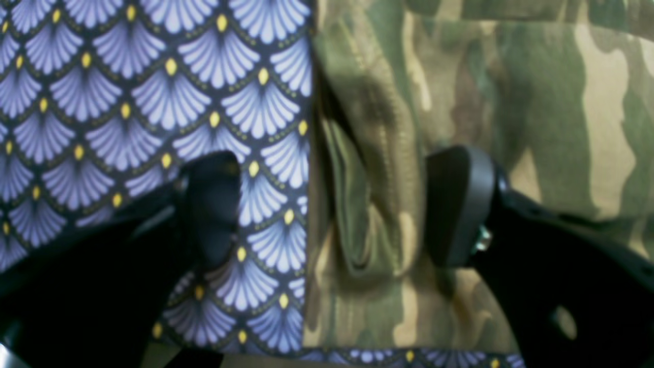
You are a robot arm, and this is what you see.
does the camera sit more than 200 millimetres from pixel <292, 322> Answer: No
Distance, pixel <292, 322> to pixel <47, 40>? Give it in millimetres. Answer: Around 166 millimetres.
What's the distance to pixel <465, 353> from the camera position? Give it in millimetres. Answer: It's about 127 millimetres away.
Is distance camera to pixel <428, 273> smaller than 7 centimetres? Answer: No
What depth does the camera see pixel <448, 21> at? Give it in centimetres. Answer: Estimated at 11.6 centimetres.
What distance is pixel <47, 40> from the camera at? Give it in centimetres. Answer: It's about 11.8 centimetres away.
